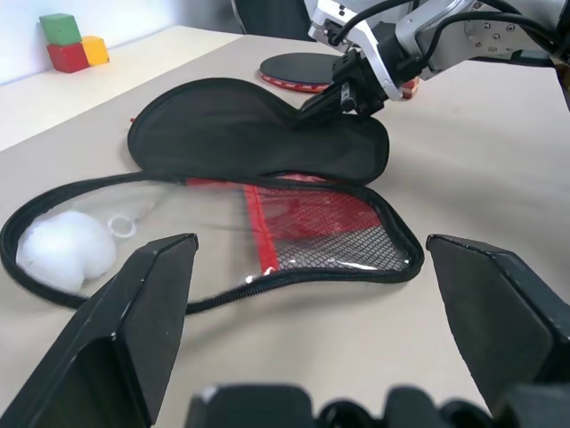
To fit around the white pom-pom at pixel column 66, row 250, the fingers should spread 5.1cm.
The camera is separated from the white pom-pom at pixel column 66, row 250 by 21.2cm.
